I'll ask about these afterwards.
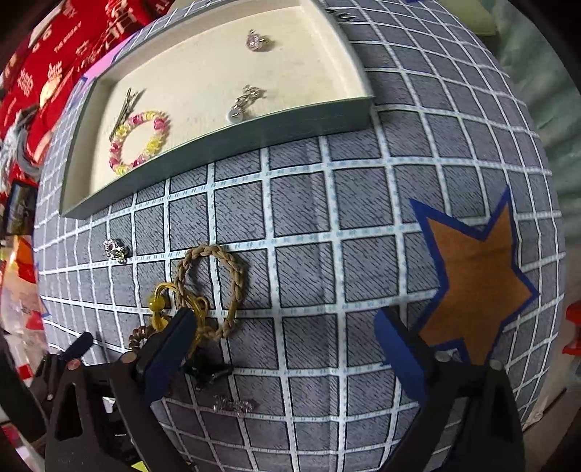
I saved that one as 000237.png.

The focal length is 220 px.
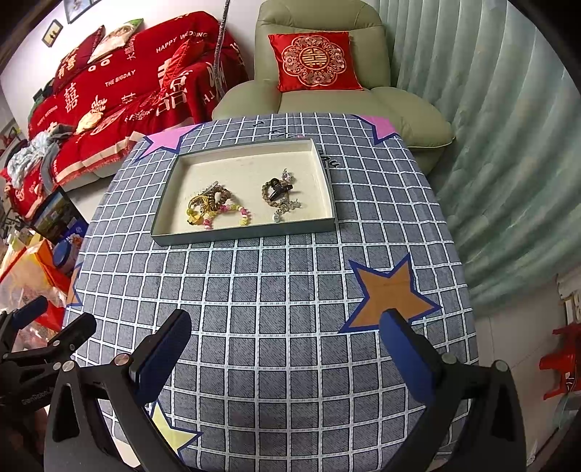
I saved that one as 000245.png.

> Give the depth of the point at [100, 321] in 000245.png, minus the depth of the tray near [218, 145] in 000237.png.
15.3 cm
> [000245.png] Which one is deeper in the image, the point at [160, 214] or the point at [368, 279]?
the point at [160, 214]
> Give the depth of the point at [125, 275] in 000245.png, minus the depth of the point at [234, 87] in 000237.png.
17.7 cm
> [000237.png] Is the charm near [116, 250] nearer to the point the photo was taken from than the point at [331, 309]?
no
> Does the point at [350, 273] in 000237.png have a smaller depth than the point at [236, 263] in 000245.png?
yes
